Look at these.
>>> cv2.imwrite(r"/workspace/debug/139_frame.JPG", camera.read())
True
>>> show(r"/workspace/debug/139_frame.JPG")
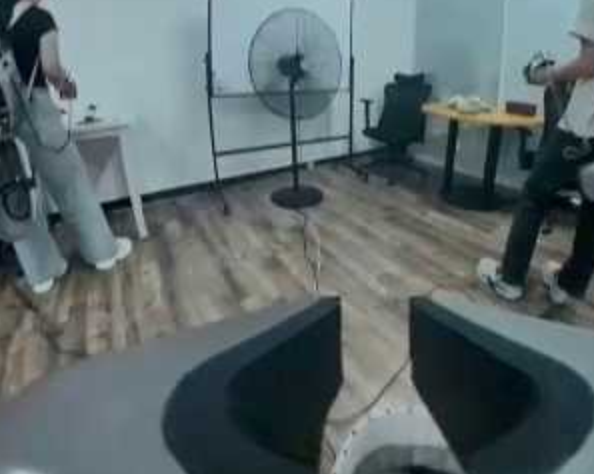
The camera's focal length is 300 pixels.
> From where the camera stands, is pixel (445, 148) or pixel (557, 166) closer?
pixel (557, 166)
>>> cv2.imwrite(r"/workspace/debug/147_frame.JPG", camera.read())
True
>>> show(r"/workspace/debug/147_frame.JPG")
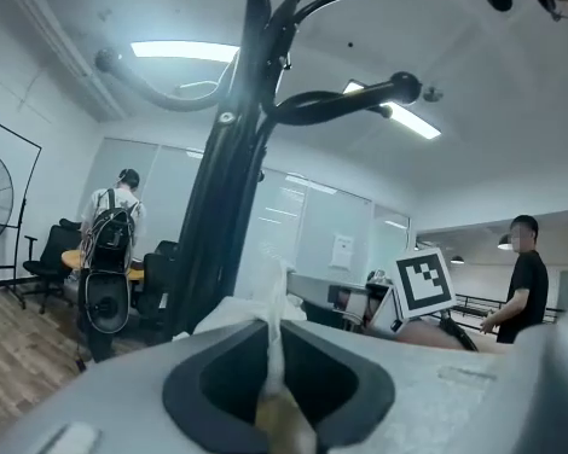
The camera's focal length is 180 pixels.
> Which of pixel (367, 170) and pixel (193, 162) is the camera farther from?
pixel (367, 170)
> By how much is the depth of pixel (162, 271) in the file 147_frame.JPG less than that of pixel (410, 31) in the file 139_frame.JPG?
1.14 m
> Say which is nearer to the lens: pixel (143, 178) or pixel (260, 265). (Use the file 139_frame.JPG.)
pixel (260, 265)
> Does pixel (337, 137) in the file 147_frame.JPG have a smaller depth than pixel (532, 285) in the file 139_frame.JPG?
no
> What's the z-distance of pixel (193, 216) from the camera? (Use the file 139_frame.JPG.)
roughly 2.20 m
